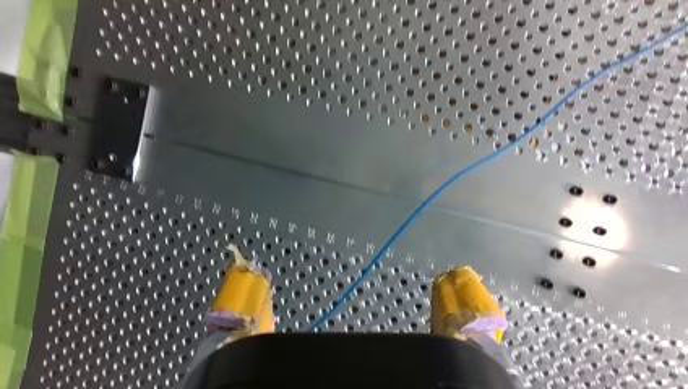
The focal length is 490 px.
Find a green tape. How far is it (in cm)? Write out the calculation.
Pixel: (46, 49)
Edges: (22, 54), (67, 60)
Apparent size = √((67 - 22)² + (60 - 54)²) = 45 px
True size ≈ 4.8 cm
Distance = focal length · true size / apparent size = 490 · 4.8 / 45 = 52.3 cm
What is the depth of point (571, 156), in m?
0.441
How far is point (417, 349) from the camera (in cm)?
9.4
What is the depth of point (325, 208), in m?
0.475
